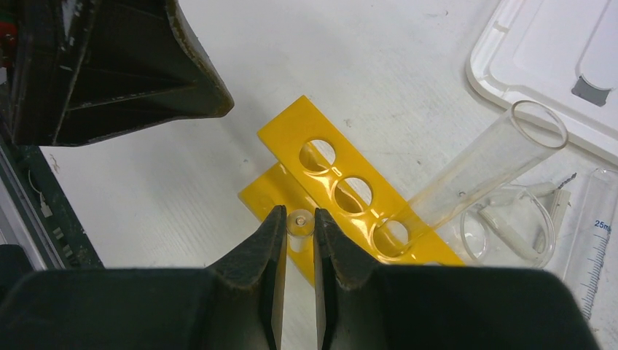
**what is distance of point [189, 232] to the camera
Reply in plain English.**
Looks like 26.9 centimeters.

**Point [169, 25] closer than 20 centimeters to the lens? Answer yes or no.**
yes

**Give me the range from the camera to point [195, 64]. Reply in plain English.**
Roughly 11.7 centimeters from the viewpoint.

